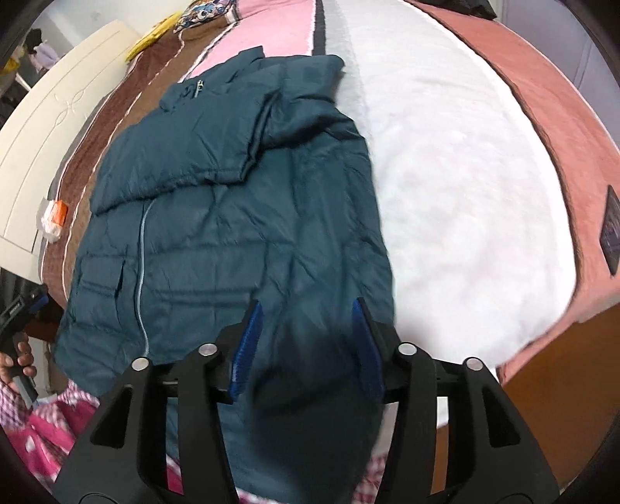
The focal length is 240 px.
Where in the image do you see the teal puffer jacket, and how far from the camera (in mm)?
[240,217], 198 mm

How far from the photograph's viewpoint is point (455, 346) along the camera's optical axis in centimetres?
13.9

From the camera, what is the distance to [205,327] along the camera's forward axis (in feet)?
0.590

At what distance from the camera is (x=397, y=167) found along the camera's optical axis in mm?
197

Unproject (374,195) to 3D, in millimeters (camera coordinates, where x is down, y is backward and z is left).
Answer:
(-41, -179, -52)

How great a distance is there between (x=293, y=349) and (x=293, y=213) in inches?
4.09

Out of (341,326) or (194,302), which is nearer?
(341,326)

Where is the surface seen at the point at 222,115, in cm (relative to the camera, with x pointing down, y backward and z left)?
(-14.3, -21.6, 9.3)

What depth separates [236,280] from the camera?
0.179 m

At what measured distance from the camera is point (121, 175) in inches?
9.87

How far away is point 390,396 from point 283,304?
0.369ft

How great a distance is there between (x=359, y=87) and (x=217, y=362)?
1.045 feet

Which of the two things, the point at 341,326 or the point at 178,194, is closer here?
the point at 341,326

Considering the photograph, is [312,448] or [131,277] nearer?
[312,448]

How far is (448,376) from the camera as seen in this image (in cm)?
6.3

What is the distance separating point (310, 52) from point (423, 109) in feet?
0.789

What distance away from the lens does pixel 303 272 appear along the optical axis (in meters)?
0.172

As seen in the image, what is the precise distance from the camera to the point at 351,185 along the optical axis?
181 millimetres
